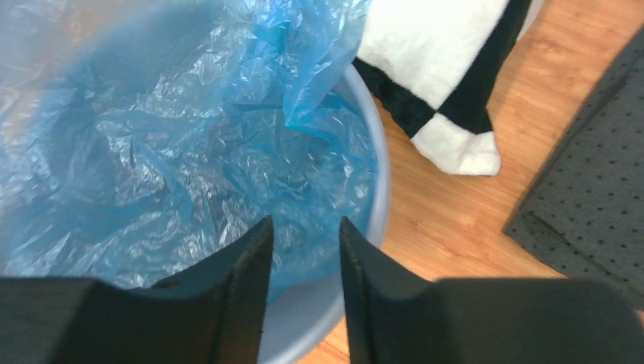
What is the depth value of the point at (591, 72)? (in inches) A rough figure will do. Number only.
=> 17
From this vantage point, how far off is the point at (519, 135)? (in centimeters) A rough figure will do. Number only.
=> 43
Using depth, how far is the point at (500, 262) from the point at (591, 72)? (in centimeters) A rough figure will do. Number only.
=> 28
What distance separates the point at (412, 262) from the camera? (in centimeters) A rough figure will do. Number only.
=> 43
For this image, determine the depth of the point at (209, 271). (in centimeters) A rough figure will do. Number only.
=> 8
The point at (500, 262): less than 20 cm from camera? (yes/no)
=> No.
